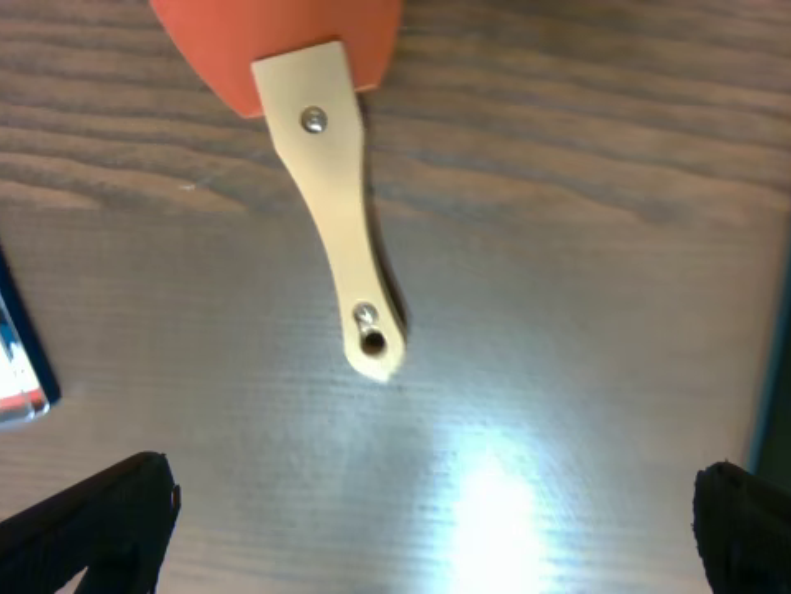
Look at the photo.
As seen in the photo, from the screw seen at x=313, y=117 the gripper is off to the right.
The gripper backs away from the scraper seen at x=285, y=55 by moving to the right.
